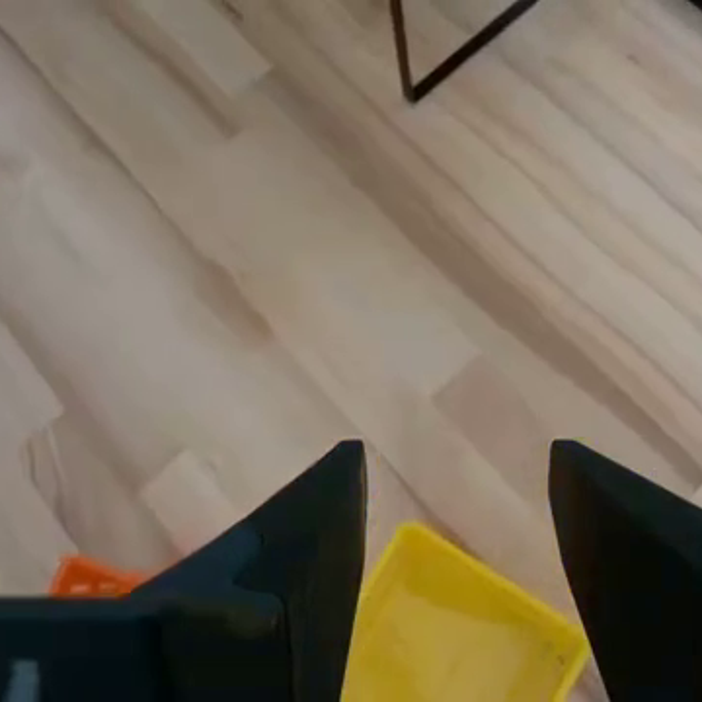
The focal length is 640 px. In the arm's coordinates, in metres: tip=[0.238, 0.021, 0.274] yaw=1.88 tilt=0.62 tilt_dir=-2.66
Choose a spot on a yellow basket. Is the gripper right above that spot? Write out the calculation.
Yellow basket: pixel (457, 640)
Going straight down, the gripper lands at: (479, 503)
Offset right in the image ≈ -0.014 m
Offset up in the image ≈ -0.080 m
Image right, in the arm's axes = (cos(yaw), sin(yaw)) = (cos(1.88), sin(1.88)) = (-0.304, 0.953)
Image up, in the arm's axes = (-sin(yaw), cos(yaw)) = (-0.953, -0.304)
Move = offset right × image right + offset up × image up = -0.014 × (-0.304, 0.953) + (-0.080) × (-0.953, -0.304) = (0.080, 0.011) m
Target = tip + move = (0.238, 0.021) + (0.080, 0.011) = (0.318, 0.032) m
Distance to move = √(0.080² + 0.011²) = 0.081 m
Lined up (within 0.02 m)? 0.081 ≥ 0.02, so no
